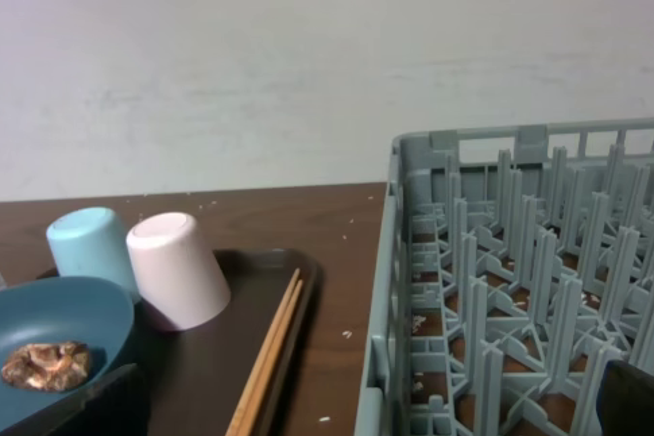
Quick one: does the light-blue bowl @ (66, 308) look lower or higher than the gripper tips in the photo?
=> The light-blue bowl @ (66, 308) is higher in the photo.
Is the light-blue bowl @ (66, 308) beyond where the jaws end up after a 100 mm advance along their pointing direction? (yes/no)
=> yes
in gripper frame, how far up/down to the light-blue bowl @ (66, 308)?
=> Move the gripper 134 mm down.
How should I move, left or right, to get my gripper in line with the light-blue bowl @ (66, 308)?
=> Left for the light-blue bowl @ (66, 308).
